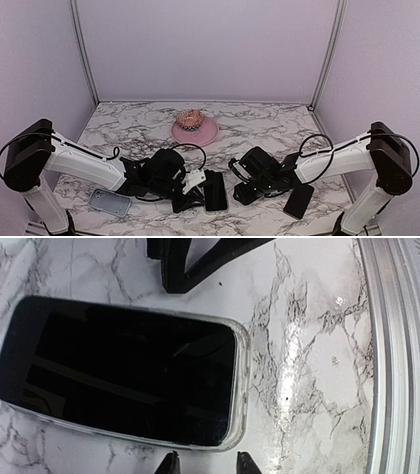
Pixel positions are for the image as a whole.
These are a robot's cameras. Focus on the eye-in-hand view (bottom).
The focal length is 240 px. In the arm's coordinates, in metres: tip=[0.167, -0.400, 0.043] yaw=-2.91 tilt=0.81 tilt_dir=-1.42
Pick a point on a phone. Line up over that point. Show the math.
Phone: pixel (114, 369)
Spot straight below the gripper: (203, 455)
Gap right in the picture ≈ -0.048 m
Gap up in the picture ≈ 0.045 m
Picture right, in the arm's axes = (cos(yaw), sin(yaw)) = (cos(-2.91), sin(-2.91)) = (-0.973, -0.230)
Picture up, in the arm's axes = (-sin(yaw), cos(yaw)) = (0.230, -0.973)
Move = gap right * picture right + gap up * picture up = -0.048 * (-0.973, -0.230) + 0.045 * (0.230, -0.973) = (0.057, -0.033) m
Target = tip + move = (0.167, -0.400) + (0.057, -0.033) = (0.224, -0.433) m
Length of the move = sqrt(0.057^2 + (-0.033)^2) = 0.066 m
Lined up already (within 0.02 m)? 0.066 >= 0.02, so no
